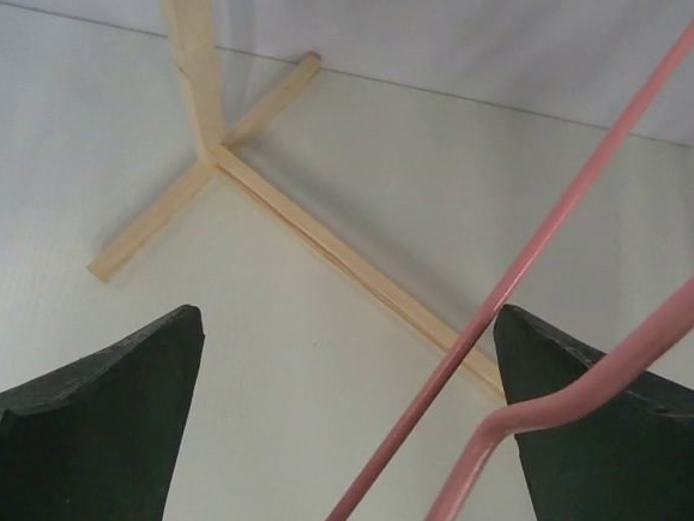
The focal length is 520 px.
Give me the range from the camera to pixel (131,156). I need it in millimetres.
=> 450 millimetres
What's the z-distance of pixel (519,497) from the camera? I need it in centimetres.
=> 43.1 centimetres
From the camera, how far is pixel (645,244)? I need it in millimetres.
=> 507 millimetres
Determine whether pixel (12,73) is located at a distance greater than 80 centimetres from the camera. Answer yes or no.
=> No
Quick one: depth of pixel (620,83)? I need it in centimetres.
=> 46.3 centimetres
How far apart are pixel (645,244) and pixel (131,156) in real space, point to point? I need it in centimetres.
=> 49.3 centimetres
